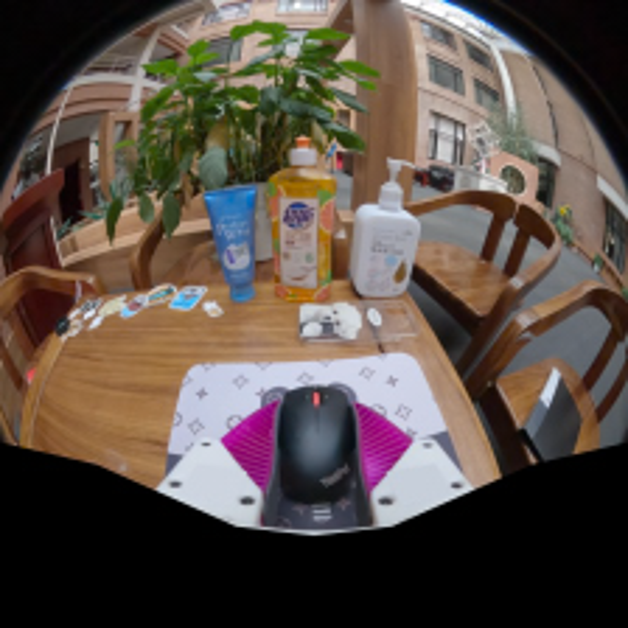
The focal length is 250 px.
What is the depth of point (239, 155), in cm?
59.9
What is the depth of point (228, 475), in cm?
7.2
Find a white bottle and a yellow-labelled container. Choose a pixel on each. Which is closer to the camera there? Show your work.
White bottle: pixel (385, 245), depth ~ 30.4 cm
Yellow-labelled container: pixel (298, 197), depth ~ 25.9 cm
Comparison: 25.9 < 30.4
Answer: yellow-labelled container
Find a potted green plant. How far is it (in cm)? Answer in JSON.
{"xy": [206, 130], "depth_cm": 50.4}
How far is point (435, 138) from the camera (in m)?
4.695
